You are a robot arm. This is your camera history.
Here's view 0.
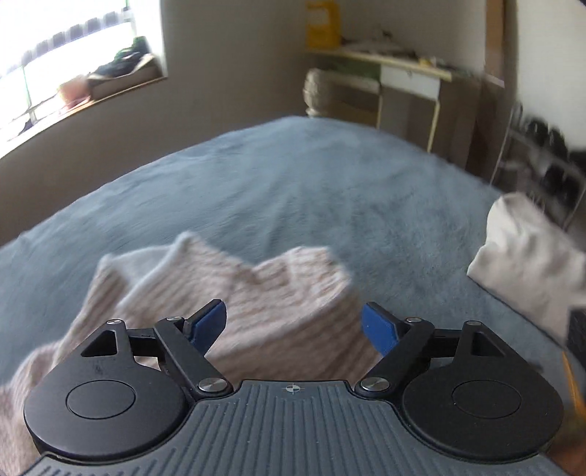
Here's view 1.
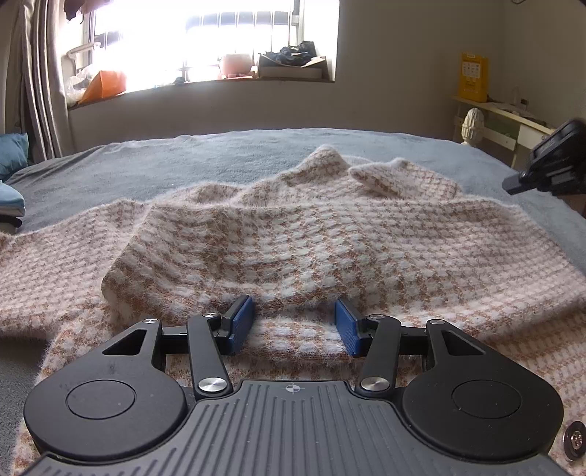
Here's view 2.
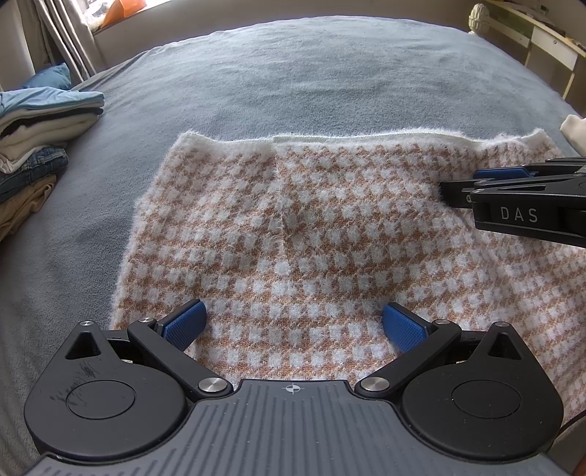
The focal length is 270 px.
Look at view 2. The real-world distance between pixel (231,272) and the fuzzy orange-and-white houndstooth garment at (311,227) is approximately 52 millimetres.
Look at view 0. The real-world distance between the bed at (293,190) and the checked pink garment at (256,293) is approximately 220 millimetres.
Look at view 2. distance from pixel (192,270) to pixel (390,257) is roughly 113 millimetres
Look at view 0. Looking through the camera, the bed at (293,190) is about 455 millimetres away.
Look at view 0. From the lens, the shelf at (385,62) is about 897 millimetres away.
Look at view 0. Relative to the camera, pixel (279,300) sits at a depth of 278 millimetres.
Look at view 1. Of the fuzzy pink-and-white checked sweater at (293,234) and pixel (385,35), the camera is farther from pixel (385,35).
